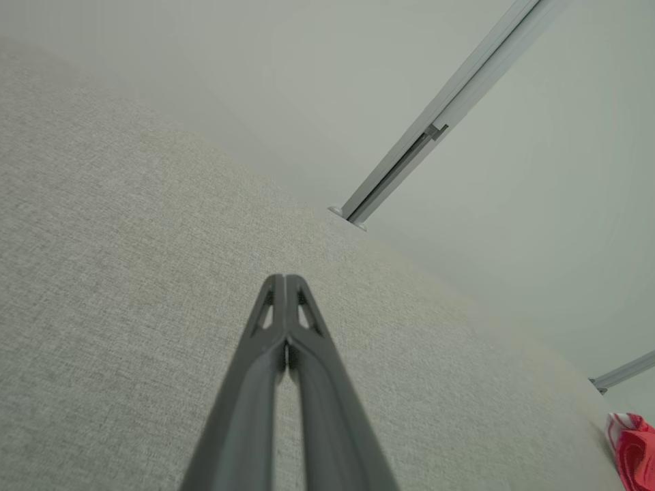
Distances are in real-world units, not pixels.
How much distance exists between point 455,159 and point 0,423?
0.76 m

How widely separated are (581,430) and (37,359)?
54.5 centimetres

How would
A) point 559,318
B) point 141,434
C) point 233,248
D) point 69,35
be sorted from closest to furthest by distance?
1. point 141,434
2. point 233,248
3. point 69,35
4. point 559,318

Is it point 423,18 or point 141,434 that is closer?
point 141,434

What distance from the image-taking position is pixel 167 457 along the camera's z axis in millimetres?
131

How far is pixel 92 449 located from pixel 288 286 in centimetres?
10.8

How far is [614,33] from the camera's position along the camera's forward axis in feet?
1.92

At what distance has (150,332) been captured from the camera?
0.16 m

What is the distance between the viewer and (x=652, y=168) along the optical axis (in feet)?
2.35

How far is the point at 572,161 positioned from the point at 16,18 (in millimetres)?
1095

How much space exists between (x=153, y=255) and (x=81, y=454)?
0.370ft

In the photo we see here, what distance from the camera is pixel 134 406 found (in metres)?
0.14

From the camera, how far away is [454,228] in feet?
2.65

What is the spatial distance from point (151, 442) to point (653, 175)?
0.98m

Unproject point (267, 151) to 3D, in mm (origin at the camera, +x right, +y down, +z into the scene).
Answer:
(-125, -198, 698)

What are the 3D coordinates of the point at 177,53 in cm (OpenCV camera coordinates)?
(-27.3, -35.1, 59.0)

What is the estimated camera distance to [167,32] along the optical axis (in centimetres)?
57.0

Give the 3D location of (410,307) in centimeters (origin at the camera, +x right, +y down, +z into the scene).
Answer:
(8.5, 6.4, 35.1)

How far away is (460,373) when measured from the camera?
12.47 inches

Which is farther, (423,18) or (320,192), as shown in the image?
(320,192)

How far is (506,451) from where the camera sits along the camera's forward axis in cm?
27.7

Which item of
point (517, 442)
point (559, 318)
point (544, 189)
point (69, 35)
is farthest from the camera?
point (559, 318)

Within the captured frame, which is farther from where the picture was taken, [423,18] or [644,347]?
[644,347]
